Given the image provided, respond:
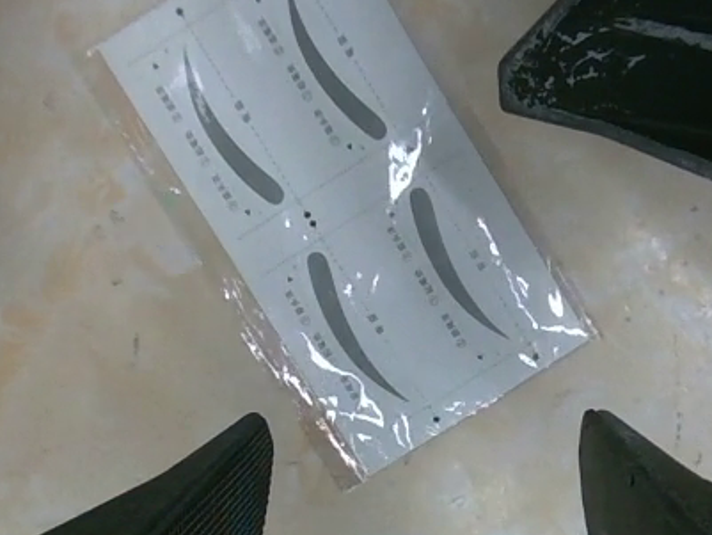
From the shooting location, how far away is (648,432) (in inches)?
9.07

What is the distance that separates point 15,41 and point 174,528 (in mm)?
194

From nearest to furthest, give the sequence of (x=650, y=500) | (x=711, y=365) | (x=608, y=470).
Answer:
(x=650, y=500) < (x=608, y=470) < (x=711, y=365)

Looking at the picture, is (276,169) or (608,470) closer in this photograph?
(608,470)

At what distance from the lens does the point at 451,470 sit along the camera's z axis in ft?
0.765

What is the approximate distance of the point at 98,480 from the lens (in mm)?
239

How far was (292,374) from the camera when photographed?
0.236 meters

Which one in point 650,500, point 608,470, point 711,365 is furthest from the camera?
point 711,365

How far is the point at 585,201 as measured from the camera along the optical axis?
232 mm

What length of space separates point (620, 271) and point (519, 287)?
0.105ft

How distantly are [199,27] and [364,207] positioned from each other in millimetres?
72

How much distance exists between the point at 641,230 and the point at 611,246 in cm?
1.1

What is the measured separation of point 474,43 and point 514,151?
0.034m

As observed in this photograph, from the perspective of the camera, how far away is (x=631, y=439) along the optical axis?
4.73 inches

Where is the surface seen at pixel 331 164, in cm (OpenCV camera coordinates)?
(-0.7, -3.0, 23.5)

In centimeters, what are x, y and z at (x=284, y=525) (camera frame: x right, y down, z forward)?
(-2.2, 8.0, 23.6)

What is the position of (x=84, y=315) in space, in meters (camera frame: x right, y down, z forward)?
(-0.082, 0.015, 0.239)

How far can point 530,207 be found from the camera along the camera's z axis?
0.233 meters

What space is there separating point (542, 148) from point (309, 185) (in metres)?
0.071

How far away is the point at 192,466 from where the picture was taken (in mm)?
115

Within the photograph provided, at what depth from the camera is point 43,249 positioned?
0.240 meters

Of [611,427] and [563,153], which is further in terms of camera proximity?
[563,153]

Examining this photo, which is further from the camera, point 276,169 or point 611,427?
point 276,169
